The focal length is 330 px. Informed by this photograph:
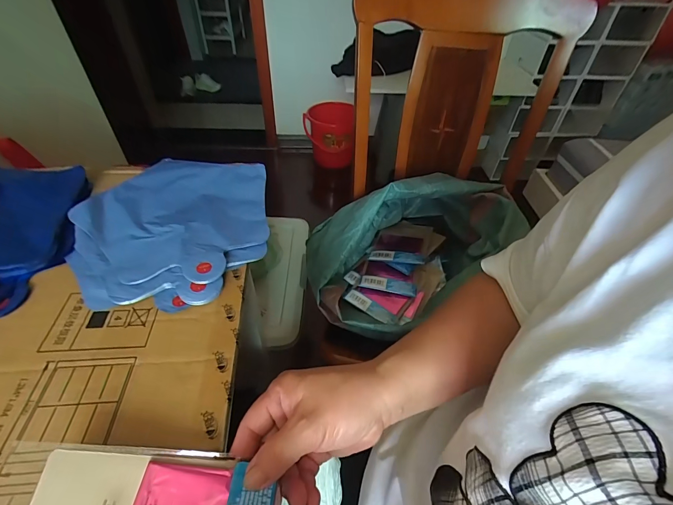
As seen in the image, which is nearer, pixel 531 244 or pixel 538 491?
pixel 538 491

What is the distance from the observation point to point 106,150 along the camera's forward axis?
1.138 metres

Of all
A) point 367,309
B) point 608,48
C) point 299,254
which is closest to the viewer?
point 367,309

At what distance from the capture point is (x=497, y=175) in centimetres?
211.8

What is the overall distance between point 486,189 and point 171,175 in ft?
2.002

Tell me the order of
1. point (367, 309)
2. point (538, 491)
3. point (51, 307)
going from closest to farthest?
point (538, 491) → point (51, 307) → point (367, 309)

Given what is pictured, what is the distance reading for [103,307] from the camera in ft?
1.057

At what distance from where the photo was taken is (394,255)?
68.7cm

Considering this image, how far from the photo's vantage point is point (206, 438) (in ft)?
0.822

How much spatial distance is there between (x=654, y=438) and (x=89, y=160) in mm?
1443

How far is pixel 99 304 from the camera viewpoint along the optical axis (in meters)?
0.324

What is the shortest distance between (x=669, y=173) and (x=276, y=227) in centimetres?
92.4

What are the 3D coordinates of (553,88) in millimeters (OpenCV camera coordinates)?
(521, -393, 791)

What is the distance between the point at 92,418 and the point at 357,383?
0.208 meters

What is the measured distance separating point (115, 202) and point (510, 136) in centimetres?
228.1

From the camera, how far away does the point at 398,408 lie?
247 millimetres

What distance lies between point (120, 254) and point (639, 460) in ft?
1.436

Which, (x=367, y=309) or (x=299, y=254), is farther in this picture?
(x=299, y=254)

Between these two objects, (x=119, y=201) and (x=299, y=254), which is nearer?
(x=119, y=201)

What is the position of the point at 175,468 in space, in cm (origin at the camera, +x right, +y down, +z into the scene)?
(-10.8, 14.5, 22.2)

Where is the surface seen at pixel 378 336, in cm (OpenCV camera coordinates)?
(7.9, 15.9, 62.5)

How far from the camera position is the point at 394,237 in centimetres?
75.5

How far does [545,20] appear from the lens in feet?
2.271
